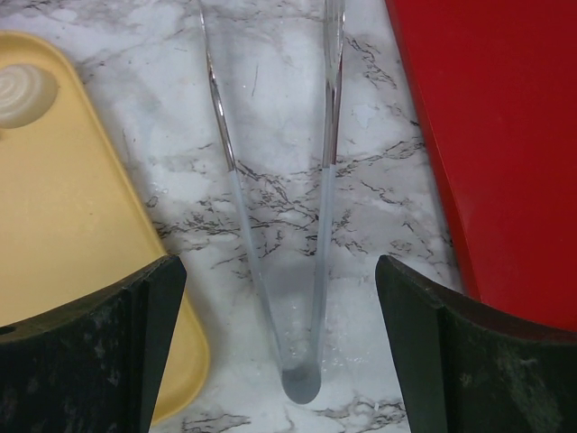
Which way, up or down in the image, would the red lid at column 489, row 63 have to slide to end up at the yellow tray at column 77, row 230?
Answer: down
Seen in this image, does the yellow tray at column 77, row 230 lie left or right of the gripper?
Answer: left
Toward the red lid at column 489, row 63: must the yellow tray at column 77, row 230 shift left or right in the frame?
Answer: right
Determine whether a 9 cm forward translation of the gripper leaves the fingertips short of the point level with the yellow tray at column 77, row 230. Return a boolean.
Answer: false
